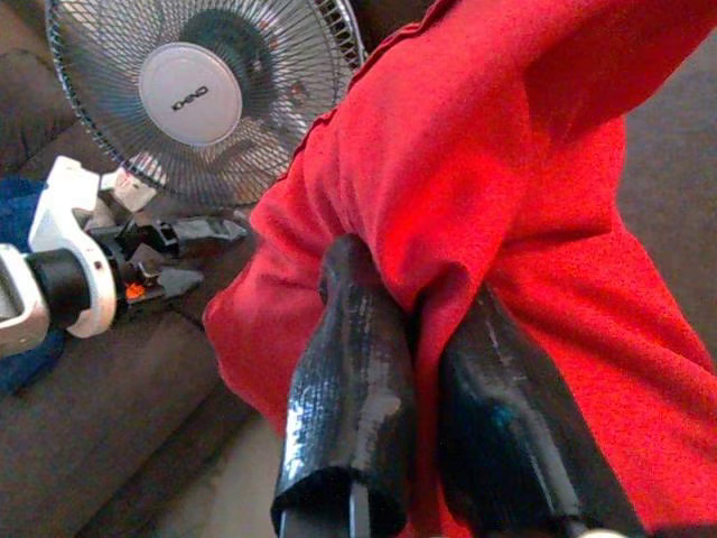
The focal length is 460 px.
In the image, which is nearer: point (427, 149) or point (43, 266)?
point (427, 149)

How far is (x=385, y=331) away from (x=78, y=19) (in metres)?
0.501

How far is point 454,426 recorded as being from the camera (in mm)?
61

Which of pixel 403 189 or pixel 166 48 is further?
pixel 166 48

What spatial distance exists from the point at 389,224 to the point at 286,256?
67mm

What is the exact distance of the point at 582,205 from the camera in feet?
0.337

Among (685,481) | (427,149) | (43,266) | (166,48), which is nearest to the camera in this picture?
(427,149)

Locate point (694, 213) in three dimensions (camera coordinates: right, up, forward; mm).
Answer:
(237, 36, 320)

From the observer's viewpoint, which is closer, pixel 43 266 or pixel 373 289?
pixel 373 289

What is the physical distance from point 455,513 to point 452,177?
48 mm

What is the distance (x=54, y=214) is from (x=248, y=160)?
196 millimetres

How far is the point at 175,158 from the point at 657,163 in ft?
1.439

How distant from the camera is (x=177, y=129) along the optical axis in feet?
1.417

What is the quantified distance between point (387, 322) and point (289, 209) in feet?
0.225

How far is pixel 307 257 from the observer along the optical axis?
12.3 cm

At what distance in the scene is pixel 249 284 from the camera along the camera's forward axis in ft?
0.473

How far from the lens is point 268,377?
0.139 meters

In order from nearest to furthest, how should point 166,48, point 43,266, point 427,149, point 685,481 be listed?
point 427,149, point 685,481, point 43,266, point 166,48

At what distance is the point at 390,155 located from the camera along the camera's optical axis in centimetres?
6.8

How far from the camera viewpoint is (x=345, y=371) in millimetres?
58

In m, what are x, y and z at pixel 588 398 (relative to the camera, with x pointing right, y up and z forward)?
(0.047, -0.027, 0.092)

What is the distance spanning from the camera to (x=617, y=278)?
0.103 m

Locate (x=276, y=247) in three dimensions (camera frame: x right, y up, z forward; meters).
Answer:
(-0.024, 0.005, 0.131)
